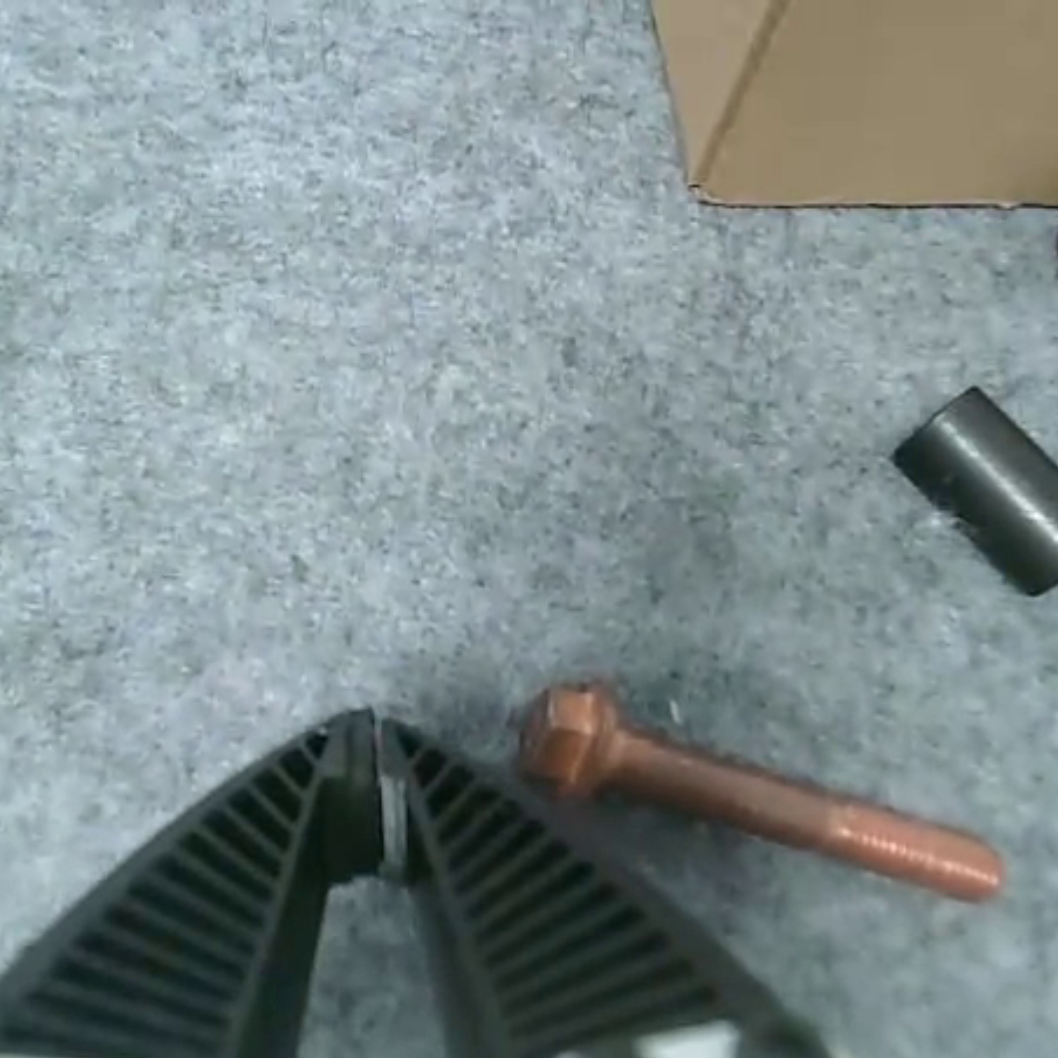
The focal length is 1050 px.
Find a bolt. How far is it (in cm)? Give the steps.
Position in the image: (750, 804)
Endpoints: (526, 727), (993, 848)
Size in the image = √((993 - 526)² + (848 - 727)²) = 482 px
Actual size ≈ 7.4 cm
Distance from the camera = focal length × actual size / size in the image = 1050 × 7.4 / 482 = 16.1 cm
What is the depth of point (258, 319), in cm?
18.9
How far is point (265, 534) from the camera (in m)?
0.17
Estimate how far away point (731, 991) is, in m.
0.08
